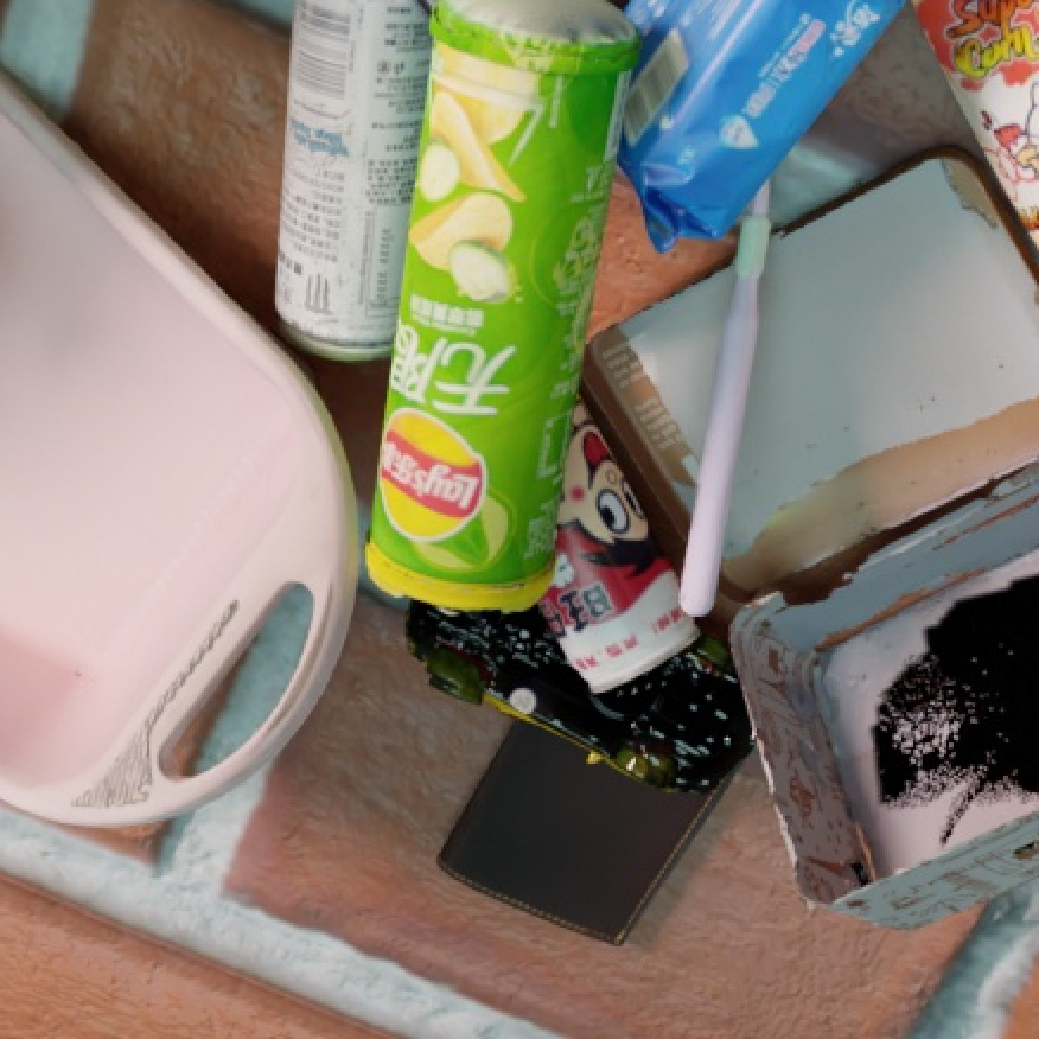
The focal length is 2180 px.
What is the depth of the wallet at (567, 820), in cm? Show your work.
Edge pixels: (482, 773), (678, 860)
Real size across the view: about 9.4 cm
Size in pixels = sqrt((678 - 482)^2 + (860 - 773)^2) = 214 px
Distance = focal length * real size / size in pixels = 2180 * 9.4 / 214 = 95.8 cm
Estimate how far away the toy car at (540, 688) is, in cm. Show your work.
Edge pixels: (427, 675), (749, 719)
Real size across the view: about 13.4 cm
Size in pixels = sqrt((749 - 427)^2 + (719 - 675)^2) = 325 px
Distance = focal length * real size / size in pixels = 2180 * 13.4 / 325 = 89.9 cm
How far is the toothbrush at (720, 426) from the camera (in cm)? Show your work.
Edge pixels: (764, 185), (692, 619)
Real size across the view: about 16.4 cm
Size in pixels = sqrt((764 - 692)^2 + (619 - 185)^2) = 440 px
Distance = focal length * real size / size in pixels = 2180 * 16.4 / 440 = 81.3 cm
